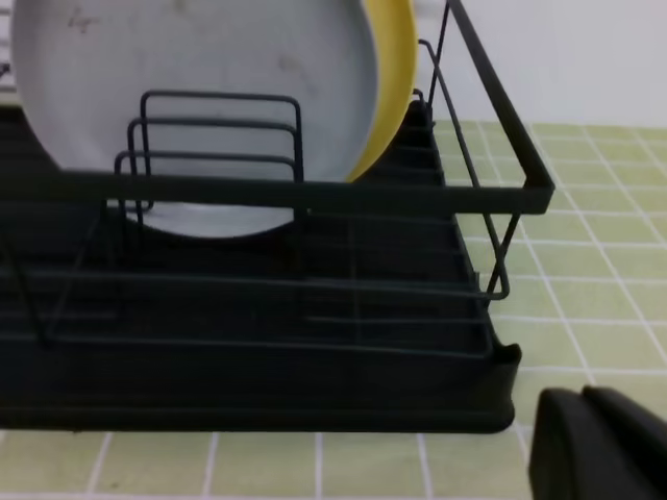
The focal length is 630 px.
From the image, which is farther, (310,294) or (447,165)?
(447,165)

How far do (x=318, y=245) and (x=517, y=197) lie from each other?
0.178 metres

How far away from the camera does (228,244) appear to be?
0.407m

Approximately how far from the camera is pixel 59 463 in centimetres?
29.0

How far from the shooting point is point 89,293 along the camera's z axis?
363mm

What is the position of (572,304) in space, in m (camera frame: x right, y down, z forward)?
(0.159, 0.023, 0.405)

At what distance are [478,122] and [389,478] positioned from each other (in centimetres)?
39.2

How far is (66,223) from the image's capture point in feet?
1.344

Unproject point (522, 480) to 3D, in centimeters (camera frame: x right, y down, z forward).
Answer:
(9.5, 10.1, 30.3)

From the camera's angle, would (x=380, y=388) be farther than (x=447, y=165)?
No

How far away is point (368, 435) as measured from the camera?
1.032 ft

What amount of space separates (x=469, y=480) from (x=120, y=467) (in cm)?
16.2

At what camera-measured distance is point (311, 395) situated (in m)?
0.324

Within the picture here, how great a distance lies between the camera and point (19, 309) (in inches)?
13.82

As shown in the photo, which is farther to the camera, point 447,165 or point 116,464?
point 447,165

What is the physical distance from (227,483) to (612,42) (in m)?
0.508

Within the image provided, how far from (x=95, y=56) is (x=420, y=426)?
0.271 metres

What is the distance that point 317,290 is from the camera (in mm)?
382

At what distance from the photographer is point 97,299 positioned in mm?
360

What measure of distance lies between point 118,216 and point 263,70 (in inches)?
5.37

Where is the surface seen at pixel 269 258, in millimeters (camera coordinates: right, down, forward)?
(-33, -6, 400)
